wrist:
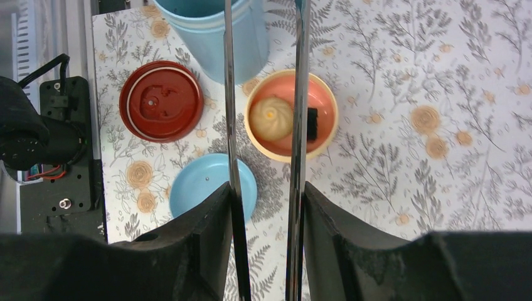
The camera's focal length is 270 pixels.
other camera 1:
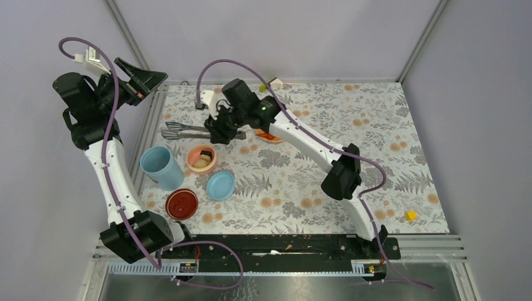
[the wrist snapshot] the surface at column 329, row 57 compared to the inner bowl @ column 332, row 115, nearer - the inner bowl @ column 332, row 115
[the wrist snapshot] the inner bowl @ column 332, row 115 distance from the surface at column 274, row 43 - 0.148 m
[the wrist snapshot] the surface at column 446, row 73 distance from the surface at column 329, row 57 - 0.162 m
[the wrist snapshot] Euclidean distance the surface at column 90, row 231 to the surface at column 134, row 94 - 0.204 m
